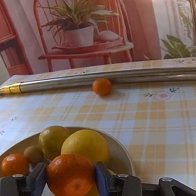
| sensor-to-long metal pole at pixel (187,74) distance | 36.2 cm |
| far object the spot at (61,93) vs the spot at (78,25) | The spot at (78,25) |
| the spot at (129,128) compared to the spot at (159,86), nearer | The spot at (129,128) |
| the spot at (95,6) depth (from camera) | 75.6 cm |
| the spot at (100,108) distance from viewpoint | 36.3 cm |
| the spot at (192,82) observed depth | 36.6 cm |
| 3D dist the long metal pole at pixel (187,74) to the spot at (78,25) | 58.9 cm |
